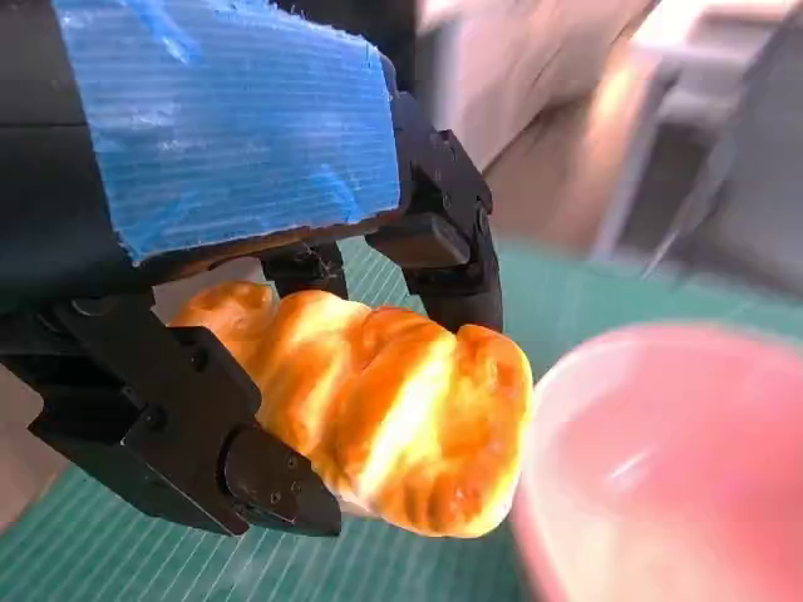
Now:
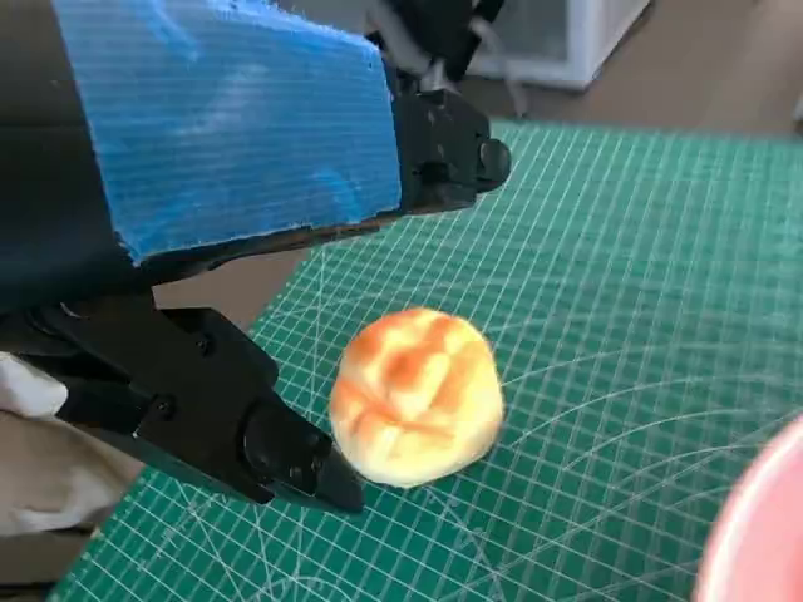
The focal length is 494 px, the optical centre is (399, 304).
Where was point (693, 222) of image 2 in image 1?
[506, 300]
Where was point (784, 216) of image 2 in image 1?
[555, 302]
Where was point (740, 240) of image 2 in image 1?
[532, 313]
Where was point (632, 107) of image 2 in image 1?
hidden
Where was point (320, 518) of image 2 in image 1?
hidden
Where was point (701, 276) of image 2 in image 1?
[510, 331]
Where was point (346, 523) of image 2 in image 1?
hidden
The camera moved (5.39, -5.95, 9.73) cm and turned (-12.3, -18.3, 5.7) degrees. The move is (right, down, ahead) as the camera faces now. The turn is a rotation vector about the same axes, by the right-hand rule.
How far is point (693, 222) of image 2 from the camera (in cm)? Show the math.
In image 1: (506, 300)
Lens distortion: small
Corrected for the turn = (506, 300) rotated by (12.3, 18.3, -5.7) degrees = (690, 162)
Parallax in y = 162 - 222 = -60 px
Pixels from centre = 162 - 304 = -142 px
Depth = (focal length * move down - pixels from centre * move ahead) / parallax = (494 * (-5.95) - (-142) * 9.73) / (-60) = (-2939.3 - (-1381.66)) / (-60) = -1557.64 / (-60) = 26.0 cm
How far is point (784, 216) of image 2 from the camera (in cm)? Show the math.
In image 1: (555, 302)
Lens distortion: small
Corrected for the turn = (555, 302) rotated by (12.3, 18.3, -5.7) degrees = (757, 155)
Parallax in y = 155 - 216 = -61 px
Pixels from centre = 155 - 304 = -149 px
Depth = (focal length * move down - pixels from centre * move ahead) / parallax = (494 * (-5.95) - (-149) * 9.73) / (-61) = (-2939.3 - (-1449.77)) / (-61) = -1489.53 / (-61) = 24.4 cm
